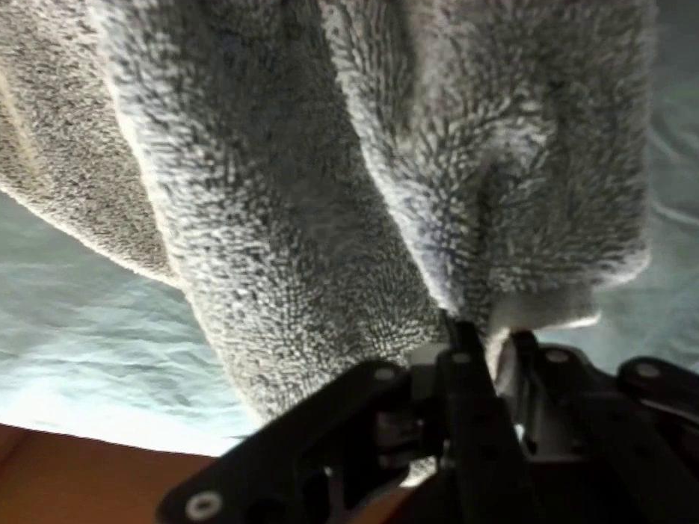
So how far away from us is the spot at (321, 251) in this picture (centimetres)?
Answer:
About 16.8 cm.
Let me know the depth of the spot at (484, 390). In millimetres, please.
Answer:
About 108 mm.
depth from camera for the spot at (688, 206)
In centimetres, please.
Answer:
About 26.1 cm.
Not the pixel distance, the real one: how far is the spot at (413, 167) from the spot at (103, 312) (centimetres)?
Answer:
About 20.2 cm.
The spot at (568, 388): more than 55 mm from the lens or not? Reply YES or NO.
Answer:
YES.
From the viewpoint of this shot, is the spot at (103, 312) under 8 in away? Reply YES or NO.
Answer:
NO.
